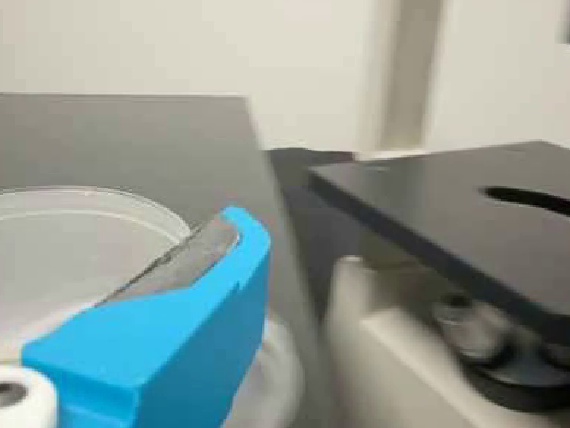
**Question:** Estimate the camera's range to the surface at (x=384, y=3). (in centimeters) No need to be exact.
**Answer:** about 38 centimeters

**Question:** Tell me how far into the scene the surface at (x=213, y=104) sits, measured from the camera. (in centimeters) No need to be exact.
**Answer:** about 61 centimeters

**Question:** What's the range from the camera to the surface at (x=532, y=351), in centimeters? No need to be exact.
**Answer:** about 32 centimeters

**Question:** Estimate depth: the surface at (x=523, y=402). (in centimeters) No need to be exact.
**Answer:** about 31 centimeters

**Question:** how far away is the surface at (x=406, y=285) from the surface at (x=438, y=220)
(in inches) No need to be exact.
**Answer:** about 4 inches

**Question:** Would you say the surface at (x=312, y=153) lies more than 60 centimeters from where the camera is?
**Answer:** yes

